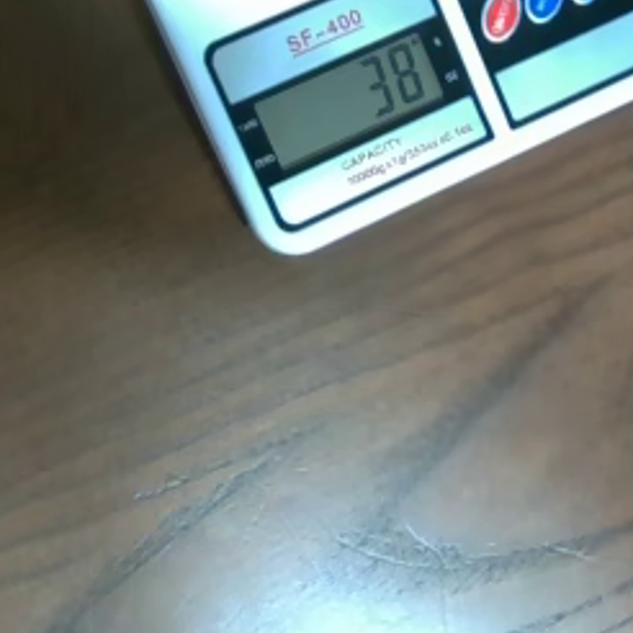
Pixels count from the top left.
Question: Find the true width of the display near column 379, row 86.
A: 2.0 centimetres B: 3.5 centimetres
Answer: A

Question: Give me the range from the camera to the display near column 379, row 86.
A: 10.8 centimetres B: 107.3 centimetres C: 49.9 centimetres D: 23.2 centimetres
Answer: D

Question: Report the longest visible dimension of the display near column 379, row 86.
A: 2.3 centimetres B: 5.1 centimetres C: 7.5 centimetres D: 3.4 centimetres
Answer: B

